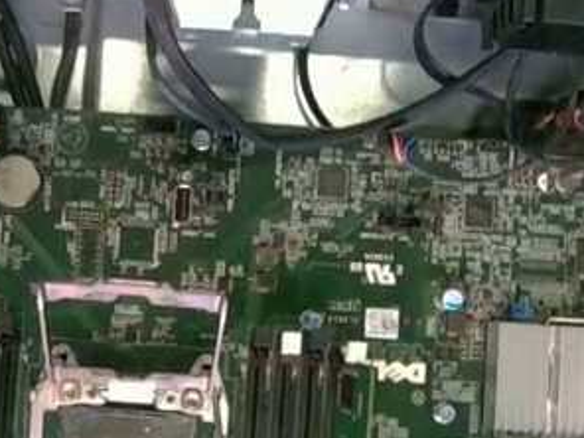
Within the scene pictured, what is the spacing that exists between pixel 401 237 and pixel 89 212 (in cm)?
12.1

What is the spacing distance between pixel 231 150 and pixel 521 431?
0.15m

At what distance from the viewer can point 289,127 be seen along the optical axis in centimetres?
31.0

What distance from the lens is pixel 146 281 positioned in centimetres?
29.7

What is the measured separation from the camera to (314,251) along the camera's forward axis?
1.016 ft

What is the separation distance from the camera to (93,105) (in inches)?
12.38

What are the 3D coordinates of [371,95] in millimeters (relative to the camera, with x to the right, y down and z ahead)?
(32, -50, 332)

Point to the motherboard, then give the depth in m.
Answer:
(397, 212), 0.316 m

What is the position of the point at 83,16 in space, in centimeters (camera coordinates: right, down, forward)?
(-8.6, -8.4, 31.7)

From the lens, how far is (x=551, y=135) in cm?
32.2

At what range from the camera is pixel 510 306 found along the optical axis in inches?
12.50

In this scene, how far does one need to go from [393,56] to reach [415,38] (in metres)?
0.03

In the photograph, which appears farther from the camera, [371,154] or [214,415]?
[371,154]

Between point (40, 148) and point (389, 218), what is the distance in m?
0.14

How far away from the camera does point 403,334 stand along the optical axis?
0.31m

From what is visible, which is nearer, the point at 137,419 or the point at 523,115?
the point at 137,419

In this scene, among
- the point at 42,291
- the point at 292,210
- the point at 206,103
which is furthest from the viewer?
the point at 292,210

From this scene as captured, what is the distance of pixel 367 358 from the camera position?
309 millimetres
